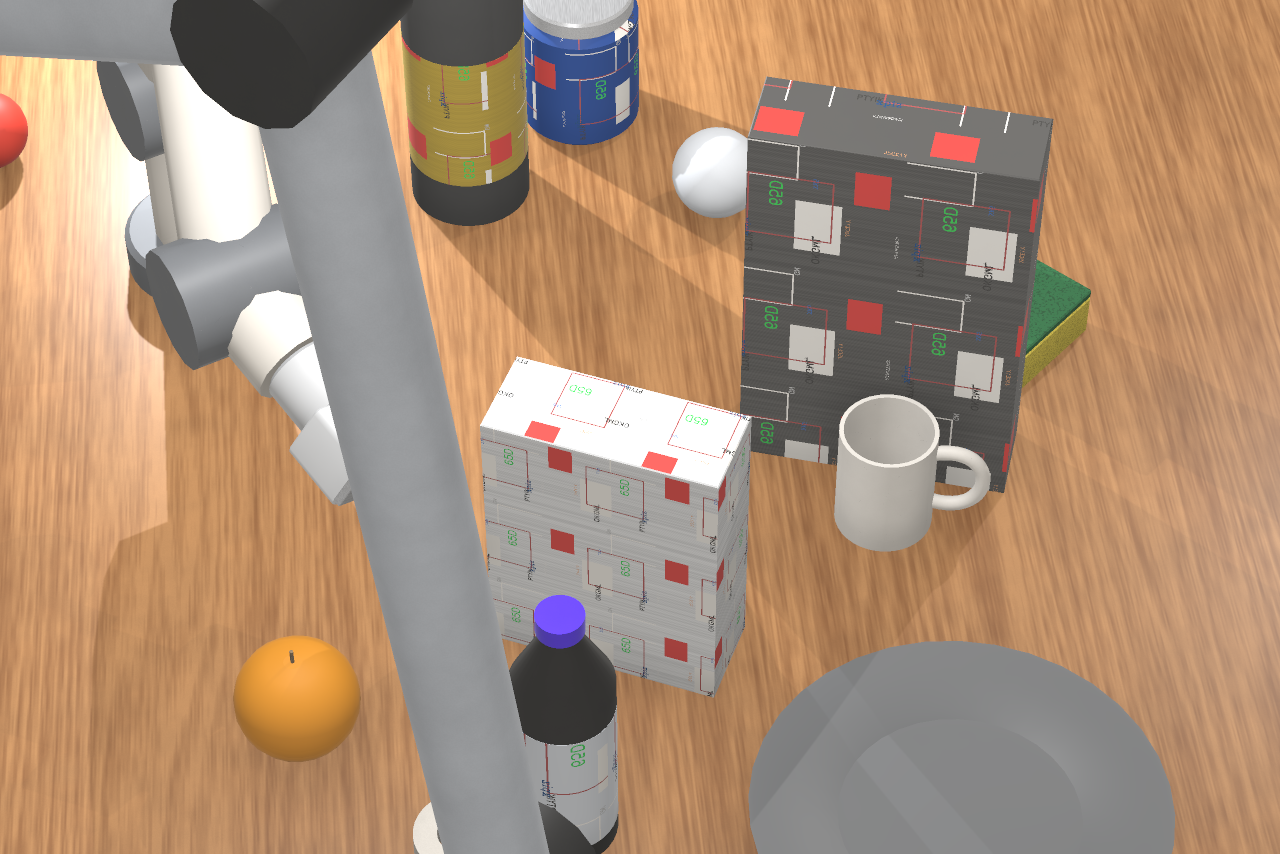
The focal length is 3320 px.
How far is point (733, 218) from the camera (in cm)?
246.2
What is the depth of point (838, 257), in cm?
214.8
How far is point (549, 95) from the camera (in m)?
2.48
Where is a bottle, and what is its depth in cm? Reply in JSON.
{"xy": [570, 719], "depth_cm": 196.0}
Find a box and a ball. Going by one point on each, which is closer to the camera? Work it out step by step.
Box: pixel (619, 519), depth ~ 205.8 cm
Ball: pixel (712, 172), depth ~ 241.4 cm
Comparison: 205.8 < 241.4
Answer: box
